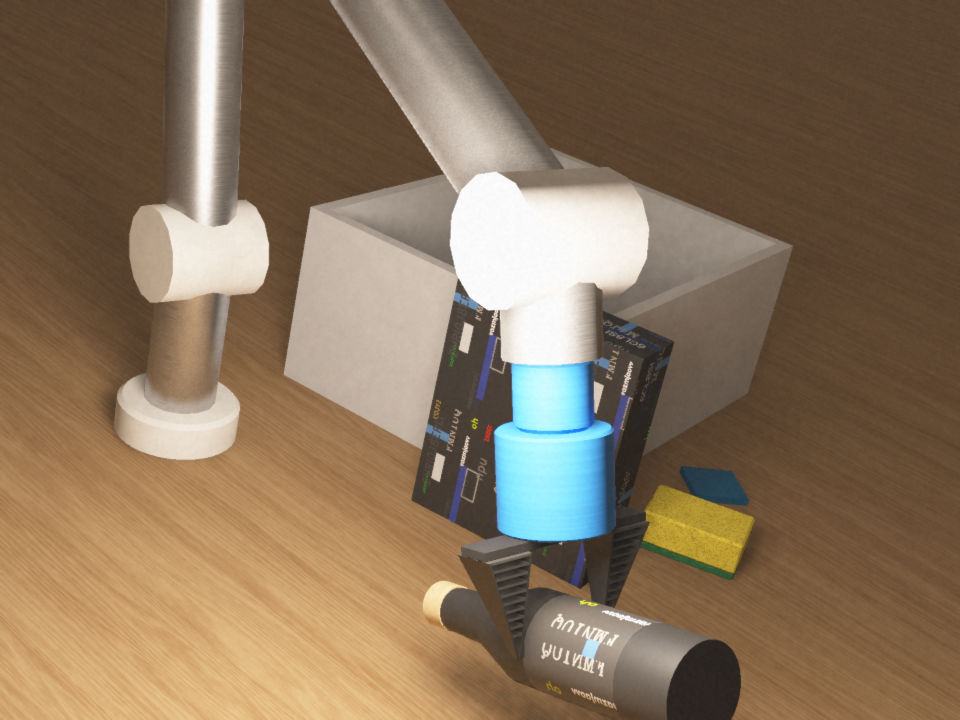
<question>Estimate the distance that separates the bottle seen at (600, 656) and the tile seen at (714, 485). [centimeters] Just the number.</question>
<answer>56</answer>
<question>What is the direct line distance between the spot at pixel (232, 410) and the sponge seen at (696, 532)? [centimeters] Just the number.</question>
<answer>40</answer>
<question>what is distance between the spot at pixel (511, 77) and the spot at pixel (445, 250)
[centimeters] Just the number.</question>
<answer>111</answer>
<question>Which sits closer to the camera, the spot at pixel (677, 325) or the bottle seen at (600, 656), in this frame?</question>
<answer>bottle seen at (600, 656)</answer>
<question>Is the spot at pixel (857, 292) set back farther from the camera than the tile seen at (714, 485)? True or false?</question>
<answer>true</answer>
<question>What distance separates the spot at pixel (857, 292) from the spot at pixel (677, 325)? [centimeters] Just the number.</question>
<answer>67</answer>
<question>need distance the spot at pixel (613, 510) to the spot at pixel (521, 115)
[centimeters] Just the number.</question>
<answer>24</answer>
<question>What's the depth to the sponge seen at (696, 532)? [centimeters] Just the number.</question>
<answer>124</answer>
